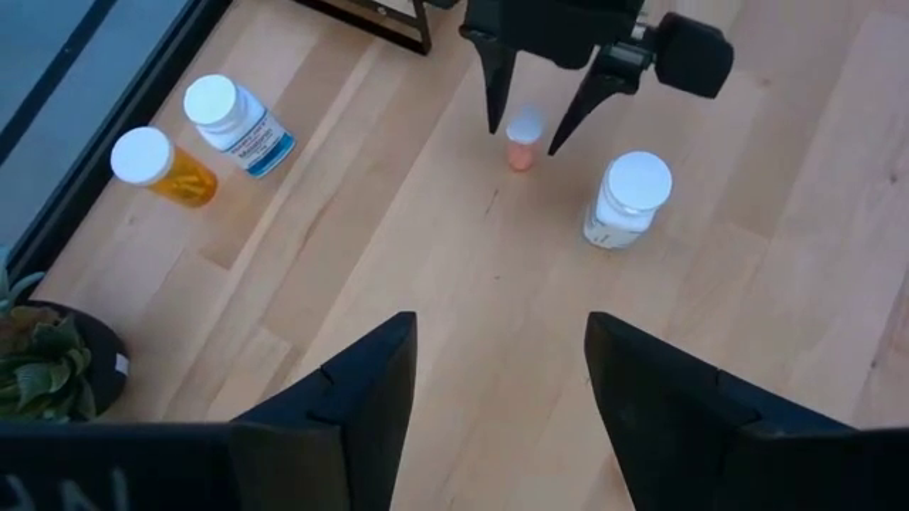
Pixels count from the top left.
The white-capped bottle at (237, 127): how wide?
4.7 centimeters
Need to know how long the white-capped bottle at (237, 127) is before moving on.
8.6 centimeters
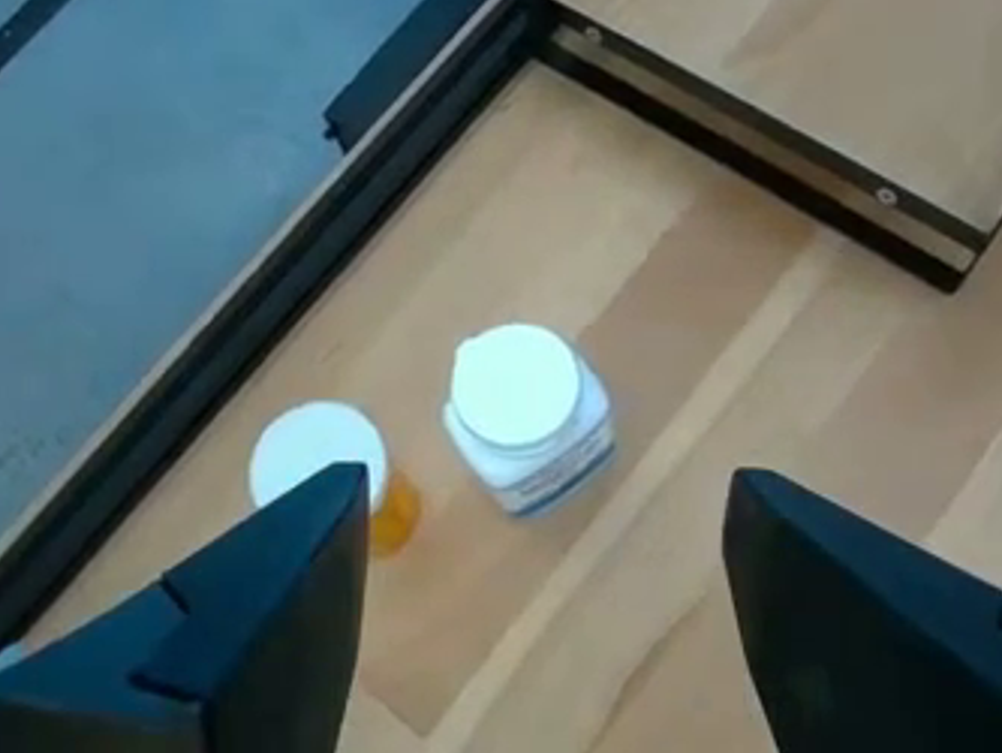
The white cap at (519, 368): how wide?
3.9 centimeters
